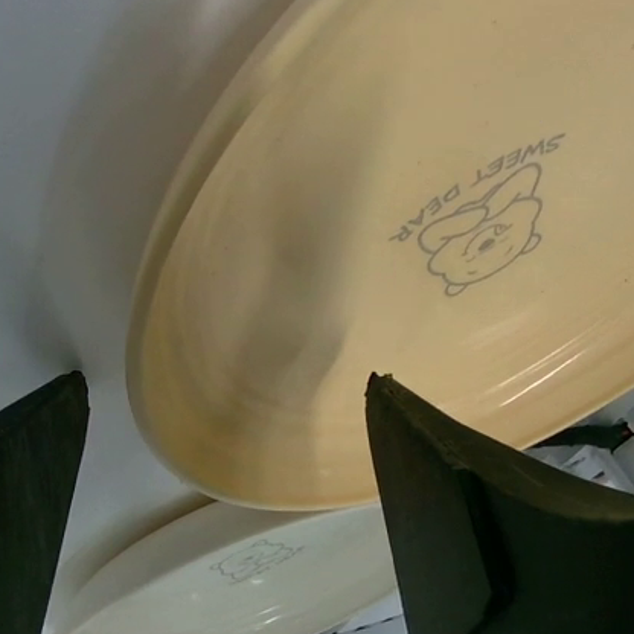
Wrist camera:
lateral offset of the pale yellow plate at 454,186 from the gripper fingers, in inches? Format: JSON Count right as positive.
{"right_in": 2.1}

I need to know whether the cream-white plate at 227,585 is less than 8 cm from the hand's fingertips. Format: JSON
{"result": false}

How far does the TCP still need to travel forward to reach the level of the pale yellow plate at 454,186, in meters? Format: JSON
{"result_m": 0.031}

